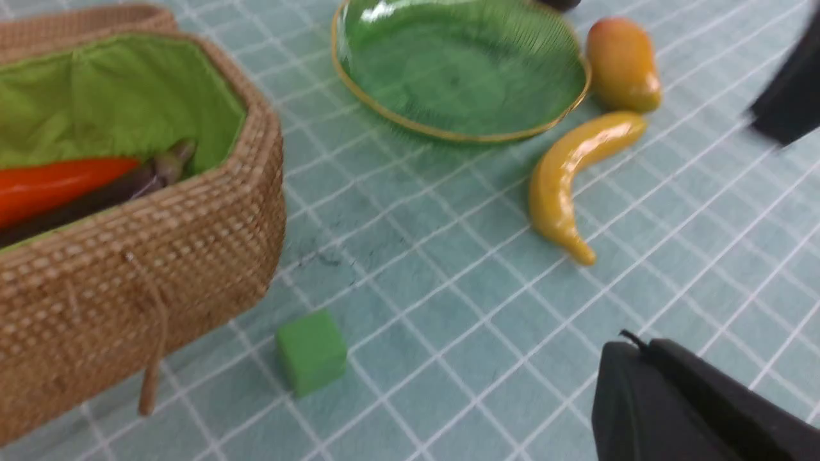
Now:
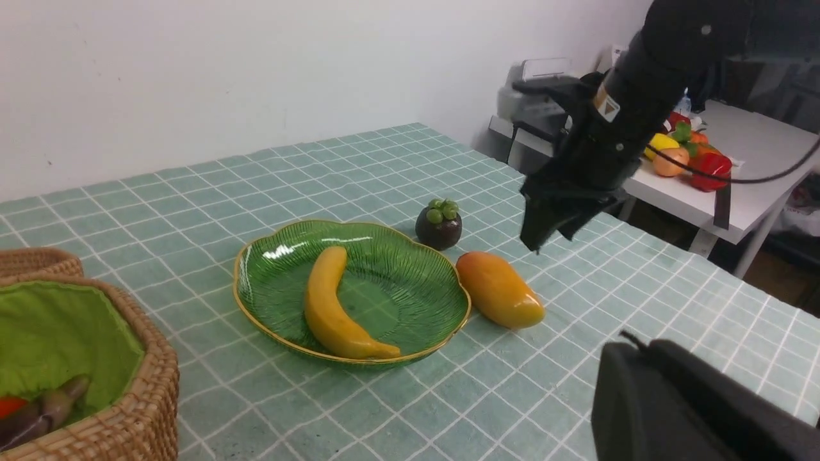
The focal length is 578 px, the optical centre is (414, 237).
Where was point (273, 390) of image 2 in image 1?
[374, 163]
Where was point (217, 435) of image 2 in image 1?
[323, 205]
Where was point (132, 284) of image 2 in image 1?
[230, 46]
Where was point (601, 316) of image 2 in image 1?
[736, 100]
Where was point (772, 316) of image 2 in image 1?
out of view
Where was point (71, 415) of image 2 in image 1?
[182, 176]
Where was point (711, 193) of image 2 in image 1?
out of view
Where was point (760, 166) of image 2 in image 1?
out of view
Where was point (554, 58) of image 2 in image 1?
out of view
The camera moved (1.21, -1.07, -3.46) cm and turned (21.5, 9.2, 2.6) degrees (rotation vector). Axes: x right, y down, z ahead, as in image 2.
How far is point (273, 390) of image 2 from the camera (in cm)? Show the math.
Same point in image 1: (374, 163)
Lens distortion: small
With the camera's turn undone = (374, 163) rotated by (-21.5, -9.2, -2.6) degrees = (277, 389)
Disparity in x = 277 - 273 = 4 px, too small to triangulate
Depth: about 53.9 cm
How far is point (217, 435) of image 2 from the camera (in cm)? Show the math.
Same point in image 1: (323, 205)
Lens distortion: small
With the camera's turn undone = (323, 205) rotated by (-21.5, -9.2, -2.6) degrees = (219, 439)
Disparity in y = 439 - 435 = 4 px, too small to triangulate
Depth: about 48.4 cm
